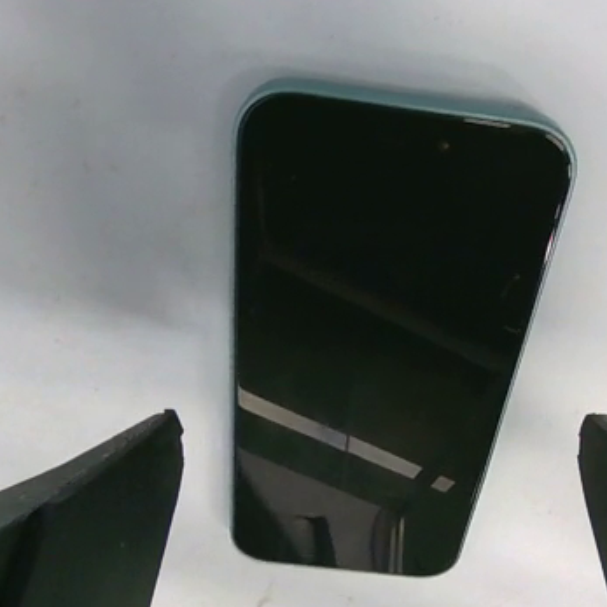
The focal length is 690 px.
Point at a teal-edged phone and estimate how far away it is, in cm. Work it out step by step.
Pixel: (387, 336)
Opposite edges: (234, 317), (521, 349)
Size in pixels = √((521 - 234)² + (349 - 317)²) = 289 px
Actual size ≈ 6.9 cm
Distance from the camera = focal length × actual size / size in pixels = 690 × 6.9 / 289 = 16.5 cm
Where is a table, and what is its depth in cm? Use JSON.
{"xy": [30, 135], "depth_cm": 14.6}
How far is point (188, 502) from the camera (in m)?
0.210
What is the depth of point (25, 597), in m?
0.085
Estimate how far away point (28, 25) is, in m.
0.134
